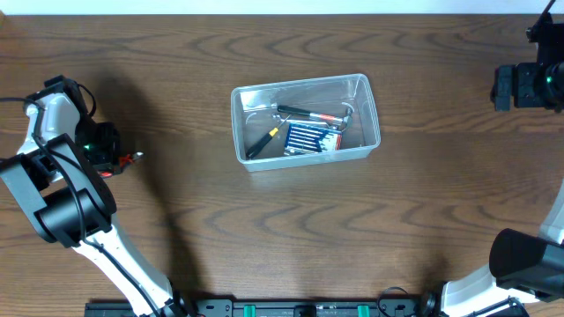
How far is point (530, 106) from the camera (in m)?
0.582
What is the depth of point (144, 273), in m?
0.644
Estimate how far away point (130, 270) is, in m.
0.611
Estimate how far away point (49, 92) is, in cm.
68.4
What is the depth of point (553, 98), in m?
0.553
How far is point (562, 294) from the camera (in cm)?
46.4
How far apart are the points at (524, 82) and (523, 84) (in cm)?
0.5
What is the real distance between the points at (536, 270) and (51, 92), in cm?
74.5
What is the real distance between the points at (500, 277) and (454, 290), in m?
0.196
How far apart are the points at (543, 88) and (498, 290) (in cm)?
28.4
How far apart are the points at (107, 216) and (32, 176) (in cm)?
11.3
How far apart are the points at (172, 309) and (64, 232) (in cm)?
23.1
